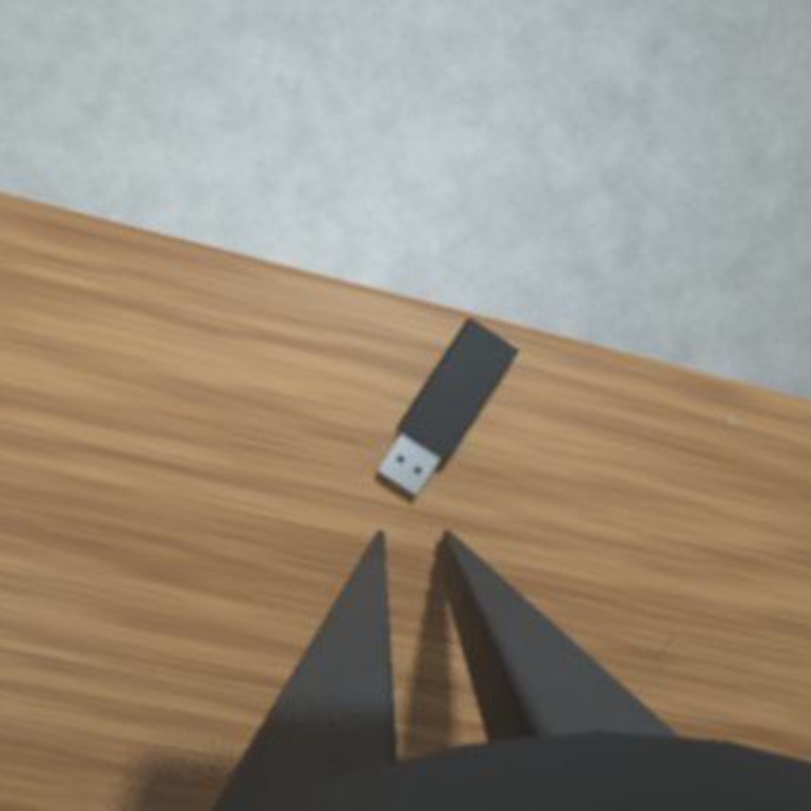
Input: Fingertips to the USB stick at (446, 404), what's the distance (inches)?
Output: around 1.6 in
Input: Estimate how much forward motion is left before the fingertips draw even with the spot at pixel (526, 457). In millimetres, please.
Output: around 6 mm
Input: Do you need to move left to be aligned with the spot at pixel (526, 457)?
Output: no
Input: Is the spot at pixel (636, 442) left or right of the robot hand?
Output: right
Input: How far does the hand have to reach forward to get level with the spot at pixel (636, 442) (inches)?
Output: around 0.3 in
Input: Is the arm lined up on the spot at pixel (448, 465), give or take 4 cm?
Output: yes
